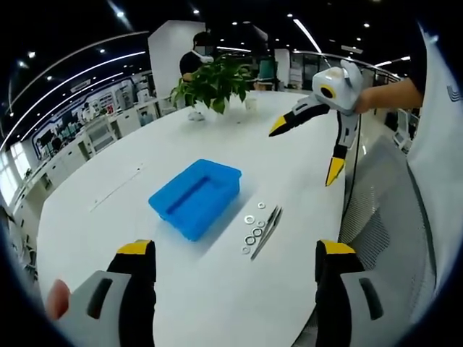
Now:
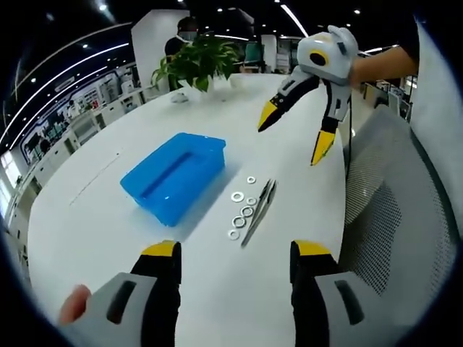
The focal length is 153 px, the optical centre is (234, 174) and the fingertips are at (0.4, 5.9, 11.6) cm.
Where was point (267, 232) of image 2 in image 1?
[273, 249]
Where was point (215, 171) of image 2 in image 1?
[231, 197]
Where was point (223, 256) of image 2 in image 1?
[236, 266]
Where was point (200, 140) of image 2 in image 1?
[218, 168]
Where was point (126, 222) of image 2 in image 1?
[152, 234]
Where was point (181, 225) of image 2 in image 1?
[202, 241]
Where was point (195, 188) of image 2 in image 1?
[215, 211]
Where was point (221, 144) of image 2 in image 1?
[238, 174]
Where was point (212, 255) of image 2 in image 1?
[227, 265]
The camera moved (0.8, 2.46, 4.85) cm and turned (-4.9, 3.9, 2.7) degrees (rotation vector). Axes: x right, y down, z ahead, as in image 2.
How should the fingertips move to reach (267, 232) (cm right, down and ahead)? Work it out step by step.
In image 1: (273, 249)
Lens distortion: too large to triangulate
Depth by eye ~ 18.9 cm
Right of the camera ~ 4.4 cm
Down from the camera ~ 7.7 cm
From the fingertips = (right, down, depth) - fingertips = (4.4, 7.7, 18.9) - (0.4, 5.9, 11.6) = (4.0, 1.8, 7.3) cm
Between the fingers? no
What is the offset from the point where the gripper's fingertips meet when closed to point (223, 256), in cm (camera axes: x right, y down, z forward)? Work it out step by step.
In image 1: (236, 266)
Lens distortion: too large to triangulate
Depth by eye ~ 17.0 cm
Right of the camera ~ -1.3 cm
Down from the camera ~ 10.1 cm
From the fingertips = (right, down, depth) - fingertips = (-1.3, 10.1, 17.0) - (0.4, 5.9, 11.6) = (-1.7, 4.2, 5.4) cm
Between the fingers? no
